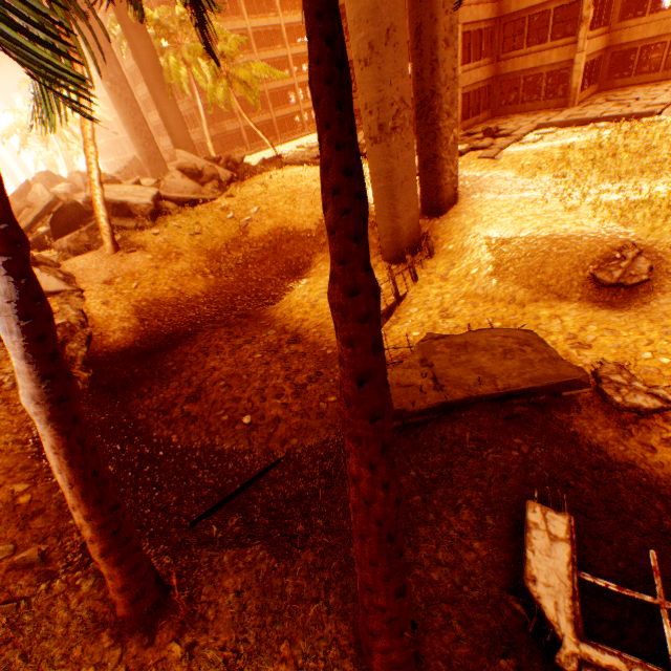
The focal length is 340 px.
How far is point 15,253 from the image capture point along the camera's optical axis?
9.50ft

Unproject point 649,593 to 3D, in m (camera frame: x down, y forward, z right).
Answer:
(2.90, 3.76, 3.52)

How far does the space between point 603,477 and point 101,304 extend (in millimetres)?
13634

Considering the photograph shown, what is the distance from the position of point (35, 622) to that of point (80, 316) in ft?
28.2

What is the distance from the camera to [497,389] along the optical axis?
19.9ft

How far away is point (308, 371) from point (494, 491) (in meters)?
5.42

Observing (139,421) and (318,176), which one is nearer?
(139,421)

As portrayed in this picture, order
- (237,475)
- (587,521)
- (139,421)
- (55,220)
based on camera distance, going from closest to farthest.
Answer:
(587,521), (237,475), (139,421), (55,220)

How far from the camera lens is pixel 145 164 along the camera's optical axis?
2661 cm

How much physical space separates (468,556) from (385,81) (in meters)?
11.7

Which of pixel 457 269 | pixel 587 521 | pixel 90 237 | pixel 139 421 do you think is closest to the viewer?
pixel 587 521

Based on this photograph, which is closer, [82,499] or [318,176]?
[82,499]

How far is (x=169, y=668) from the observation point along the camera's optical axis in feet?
11.2

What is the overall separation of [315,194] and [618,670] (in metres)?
17.8

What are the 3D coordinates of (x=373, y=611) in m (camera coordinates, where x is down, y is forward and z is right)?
(2.34, 2.85, 0.32)

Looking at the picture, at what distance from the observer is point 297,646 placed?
3434 millimetres

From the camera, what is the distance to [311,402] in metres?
7.91

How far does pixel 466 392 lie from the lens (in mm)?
6094

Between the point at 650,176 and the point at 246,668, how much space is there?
17037 mm

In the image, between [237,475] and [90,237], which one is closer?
[237,475]

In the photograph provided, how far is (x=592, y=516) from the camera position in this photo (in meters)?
4.36

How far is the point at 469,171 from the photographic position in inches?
647

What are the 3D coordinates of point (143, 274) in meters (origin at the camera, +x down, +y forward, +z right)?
(-2.33, 12.76, -7.32)
